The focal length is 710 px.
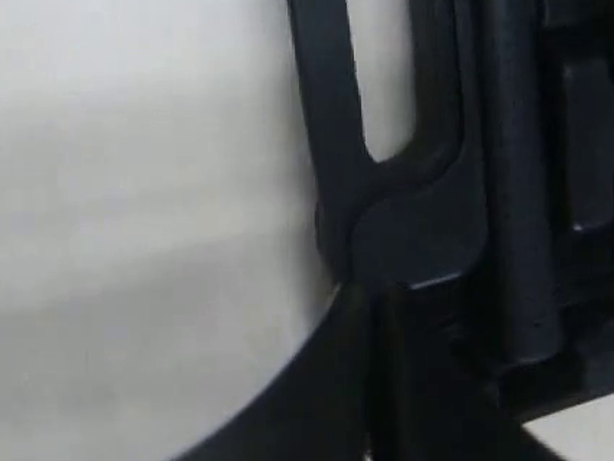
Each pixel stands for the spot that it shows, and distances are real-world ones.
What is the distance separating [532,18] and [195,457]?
17.9 cm

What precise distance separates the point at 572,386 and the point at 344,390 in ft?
0.58

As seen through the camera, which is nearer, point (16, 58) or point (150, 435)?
point (16, 58)

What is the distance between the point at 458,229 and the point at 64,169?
4.42 inches

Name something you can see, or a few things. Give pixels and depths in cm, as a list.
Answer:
- slot handle (367,16): 20.4 cm
- toolbox (314,57): 18.3 cm

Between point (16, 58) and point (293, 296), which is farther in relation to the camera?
point (293, 296)

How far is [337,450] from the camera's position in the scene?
0.07 meters

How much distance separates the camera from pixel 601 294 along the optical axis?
9.34 inches

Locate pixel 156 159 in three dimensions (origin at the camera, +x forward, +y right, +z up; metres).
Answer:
(0.203, -0.042, 0.020)

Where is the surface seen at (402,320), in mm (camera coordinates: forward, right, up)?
(102, 14, -13)

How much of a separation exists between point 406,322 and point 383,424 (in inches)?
0.55

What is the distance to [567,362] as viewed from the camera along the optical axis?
0.23 m

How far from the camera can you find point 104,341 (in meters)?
0.21

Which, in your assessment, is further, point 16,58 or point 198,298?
point 198,298

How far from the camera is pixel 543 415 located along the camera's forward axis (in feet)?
0.78

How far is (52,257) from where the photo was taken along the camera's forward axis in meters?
0.20

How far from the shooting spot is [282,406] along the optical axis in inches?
3.14

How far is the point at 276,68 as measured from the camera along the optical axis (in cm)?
20.3
